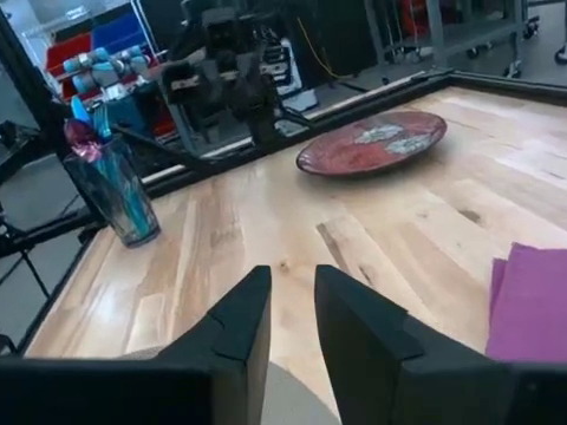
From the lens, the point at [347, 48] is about 175 in away.
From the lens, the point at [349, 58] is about 178 in away.
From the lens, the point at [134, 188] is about 22 in away.
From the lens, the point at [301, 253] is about 16 in away.
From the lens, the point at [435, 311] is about 11 in away.
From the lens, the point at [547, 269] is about 11 in away.
